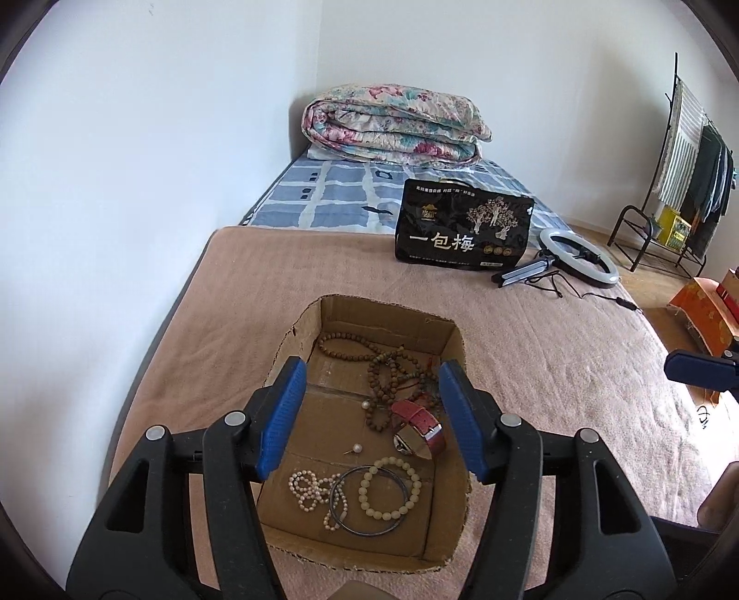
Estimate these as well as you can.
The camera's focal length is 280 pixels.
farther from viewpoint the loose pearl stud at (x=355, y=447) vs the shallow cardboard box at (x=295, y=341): The shallow cardboard box.
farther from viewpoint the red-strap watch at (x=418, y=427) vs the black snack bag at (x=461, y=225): The black snack bag.
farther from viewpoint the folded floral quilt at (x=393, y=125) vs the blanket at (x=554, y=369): The folded floral quilt.
